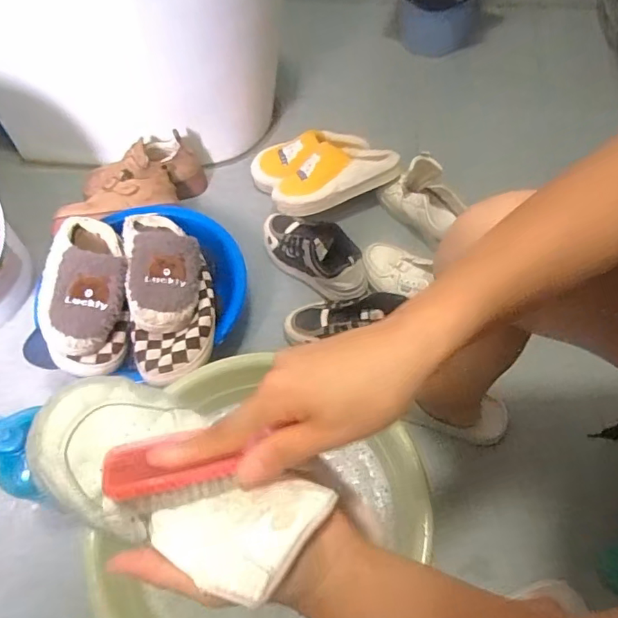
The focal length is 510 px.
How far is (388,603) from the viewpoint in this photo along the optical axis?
10.43 inches

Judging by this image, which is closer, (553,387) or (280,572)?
(280,572)

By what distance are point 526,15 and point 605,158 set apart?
3.881 ft

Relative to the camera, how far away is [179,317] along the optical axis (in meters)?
0.735

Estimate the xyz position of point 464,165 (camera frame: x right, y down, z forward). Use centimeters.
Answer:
(40.5, -37.5, 132.8)

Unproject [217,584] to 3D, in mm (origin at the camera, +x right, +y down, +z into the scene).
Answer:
(-45, 134, 247)

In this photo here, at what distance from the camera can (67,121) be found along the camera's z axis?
3.266ft

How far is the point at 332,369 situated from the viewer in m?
0.280

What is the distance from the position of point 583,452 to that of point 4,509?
85.3 cm

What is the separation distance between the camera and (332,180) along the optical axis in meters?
0.933

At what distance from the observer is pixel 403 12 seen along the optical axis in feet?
4.148

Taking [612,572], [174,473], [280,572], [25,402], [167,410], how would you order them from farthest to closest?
[25,402] → [612,572] → [167,410] → [174,473] → [280,572]

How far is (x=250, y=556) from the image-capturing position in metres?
0.251

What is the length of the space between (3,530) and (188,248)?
490mm

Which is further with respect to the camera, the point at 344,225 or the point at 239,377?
the point at 344,225

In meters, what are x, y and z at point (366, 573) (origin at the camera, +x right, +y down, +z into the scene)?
(0.031, 0.143, 0.273)

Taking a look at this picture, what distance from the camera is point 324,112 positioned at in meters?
1.219

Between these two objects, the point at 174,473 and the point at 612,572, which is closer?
the point at 174,473

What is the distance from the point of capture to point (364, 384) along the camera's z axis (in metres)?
0.275

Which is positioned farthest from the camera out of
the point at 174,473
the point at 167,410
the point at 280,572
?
the point at 167,410

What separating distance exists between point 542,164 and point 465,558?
1.034 meters

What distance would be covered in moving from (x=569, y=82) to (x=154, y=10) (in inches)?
40.22

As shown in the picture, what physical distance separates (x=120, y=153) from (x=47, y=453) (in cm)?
91.5
